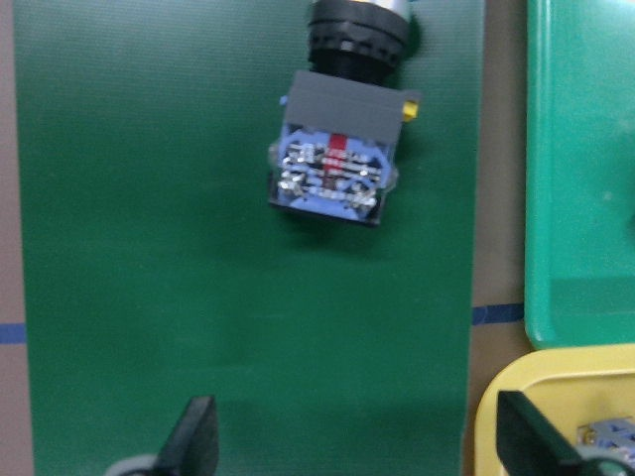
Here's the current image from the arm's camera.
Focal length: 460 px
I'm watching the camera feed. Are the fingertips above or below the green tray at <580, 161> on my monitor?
below

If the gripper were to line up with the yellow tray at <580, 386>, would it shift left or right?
right

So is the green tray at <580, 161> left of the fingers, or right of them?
right

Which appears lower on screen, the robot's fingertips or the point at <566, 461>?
the point at <566, 461>

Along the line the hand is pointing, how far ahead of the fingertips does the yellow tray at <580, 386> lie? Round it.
0.08 m

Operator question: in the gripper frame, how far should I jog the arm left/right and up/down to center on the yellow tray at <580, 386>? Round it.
right 0.13 m, down 0.03 m

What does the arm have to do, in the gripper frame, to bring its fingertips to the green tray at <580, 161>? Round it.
right 0.12 m, up 0.09 m, forward 0.08 m

